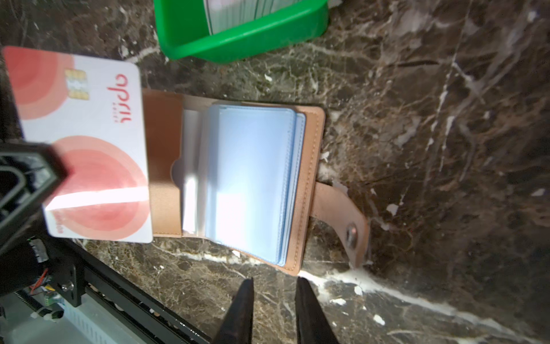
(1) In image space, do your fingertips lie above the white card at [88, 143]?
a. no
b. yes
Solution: a
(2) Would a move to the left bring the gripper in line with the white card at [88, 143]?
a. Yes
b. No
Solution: a
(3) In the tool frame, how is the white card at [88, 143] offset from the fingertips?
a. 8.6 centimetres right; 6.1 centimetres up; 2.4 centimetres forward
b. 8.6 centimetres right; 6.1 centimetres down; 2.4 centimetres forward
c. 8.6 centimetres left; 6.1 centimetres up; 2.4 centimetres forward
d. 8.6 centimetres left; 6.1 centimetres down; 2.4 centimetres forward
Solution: c
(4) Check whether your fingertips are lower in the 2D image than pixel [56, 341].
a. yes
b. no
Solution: b
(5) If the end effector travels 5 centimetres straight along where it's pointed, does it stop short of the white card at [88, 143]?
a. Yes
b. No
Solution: b
